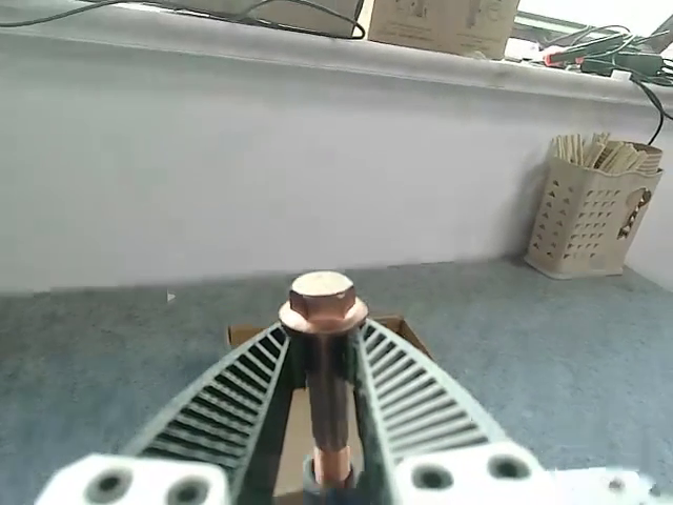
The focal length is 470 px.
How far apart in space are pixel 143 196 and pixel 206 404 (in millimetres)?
395

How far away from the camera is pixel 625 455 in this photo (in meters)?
0.366

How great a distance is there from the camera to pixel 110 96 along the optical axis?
1.312ft

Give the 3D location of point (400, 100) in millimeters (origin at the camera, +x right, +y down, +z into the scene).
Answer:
(67, -160, 501)

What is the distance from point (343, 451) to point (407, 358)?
3.4 cm

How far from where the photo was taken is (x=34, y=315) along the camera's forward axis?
0.419 metres

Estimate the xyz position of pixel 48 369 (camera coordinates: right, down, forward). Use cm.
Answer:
(-22.1, 9.0, 36.5)

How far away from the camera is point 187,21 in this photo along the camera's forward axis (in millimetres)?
373

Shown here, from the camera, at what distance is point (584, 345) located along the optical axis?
497 millimetres

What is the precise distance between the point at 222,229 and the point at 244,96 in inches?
5.37

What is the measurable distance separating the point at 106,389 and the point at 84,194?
179 millimetres

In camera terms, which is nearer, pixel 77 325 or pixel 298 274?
pixel 77 325

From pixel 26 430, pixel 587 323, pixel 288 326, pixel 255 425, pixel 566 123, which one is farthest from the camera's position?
pixel 566 123

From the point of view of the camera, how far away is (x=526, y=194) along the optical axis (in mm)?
633

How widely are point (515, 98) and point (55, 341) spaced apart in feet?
1.746

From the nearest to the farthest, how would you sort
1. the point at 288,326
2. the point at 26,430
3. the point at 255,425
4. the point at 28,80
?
the point at 255,425 < the point at 288,326 < the point at 26,430 < the point at 28,80

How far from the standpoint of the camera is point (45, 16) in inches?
13.45

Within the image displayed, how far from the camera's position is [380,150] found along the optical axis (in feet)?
1.708

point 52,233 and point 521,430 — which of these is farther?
point 52,233

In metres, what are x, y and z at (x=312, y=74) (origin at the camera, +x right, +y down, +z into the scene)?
(-0.023, -0.171, 0.455)

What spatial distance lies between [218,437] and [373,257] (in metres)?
0.503

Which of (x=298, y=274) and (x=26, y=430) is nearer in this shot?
(x=26, y=430)

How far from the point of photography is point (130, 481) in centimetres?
7.0
